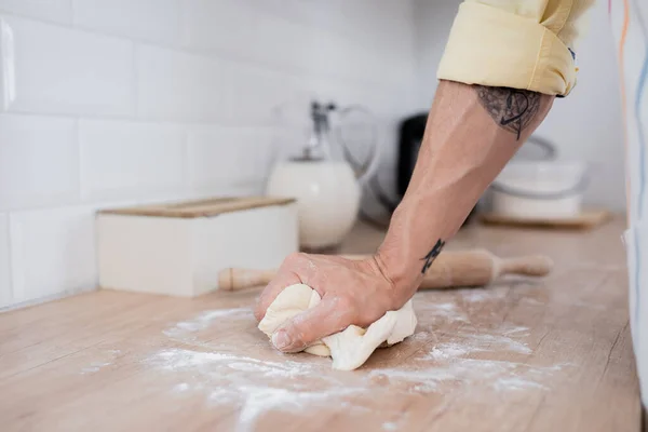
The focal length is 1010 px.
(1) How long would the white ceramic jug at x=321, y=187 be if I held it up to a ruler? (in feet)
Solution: 0.7 feet end to end.
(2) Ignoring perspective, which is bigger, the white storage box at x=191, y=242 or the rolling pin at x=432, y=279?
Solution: It's the rolling pin.
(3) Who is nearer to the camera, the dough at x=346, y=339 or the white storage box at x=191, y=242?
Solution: Looks like the dough.
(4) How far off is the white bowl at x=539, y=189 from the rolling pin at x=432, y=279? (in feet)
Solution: Around 2.6 feet, point to point.
